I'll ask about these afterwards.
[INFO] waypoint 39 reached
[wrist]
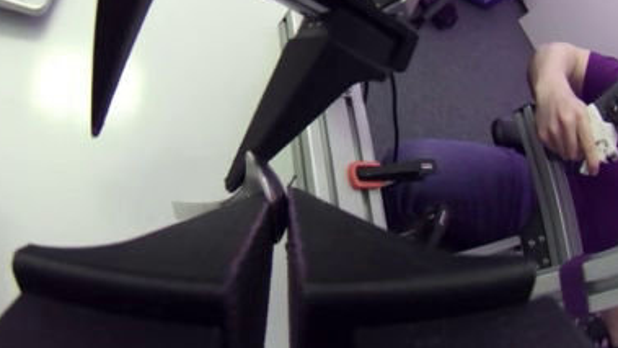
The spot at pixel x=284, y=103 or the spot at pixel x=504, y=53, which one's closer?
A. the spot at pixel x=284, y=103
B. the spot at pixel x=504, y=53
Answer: A.
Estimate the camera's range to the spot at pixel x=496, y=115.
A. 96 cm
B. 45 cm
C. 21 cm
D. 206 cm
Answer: D.
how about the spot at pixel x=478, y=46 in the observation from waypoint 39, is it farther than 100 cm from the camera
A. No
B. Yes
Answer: B.
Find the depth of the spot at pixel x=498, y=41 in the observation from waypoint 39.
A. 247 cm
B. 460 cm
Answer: A.
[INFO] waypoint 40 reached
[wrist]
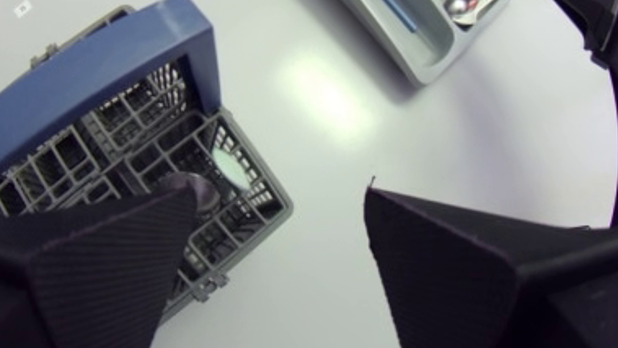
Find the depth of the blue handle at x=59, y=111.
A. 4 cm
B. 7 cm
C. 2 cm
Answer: B.
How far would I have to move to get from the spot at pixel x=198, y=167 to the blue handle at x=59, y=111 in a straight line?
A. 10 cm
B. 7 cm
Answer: A.
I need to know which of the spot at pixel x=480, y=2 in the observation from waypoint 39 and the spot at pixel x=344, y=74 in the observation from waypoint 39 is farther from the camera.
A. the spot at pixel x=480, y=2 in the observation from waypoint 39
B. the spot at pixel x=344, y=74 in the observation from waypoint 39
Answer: A.
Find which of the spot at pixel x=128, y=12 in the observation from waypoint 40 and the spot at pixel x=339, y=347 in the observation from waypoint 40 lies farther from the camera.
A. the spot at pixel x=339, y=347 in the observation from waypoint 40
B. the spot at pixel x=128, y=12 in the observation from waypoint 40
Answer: A.
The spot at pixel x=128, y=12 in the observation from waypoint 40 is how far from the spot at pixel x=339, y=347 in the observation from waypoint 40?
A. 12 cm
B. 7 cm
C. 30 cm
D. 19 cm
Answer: C.
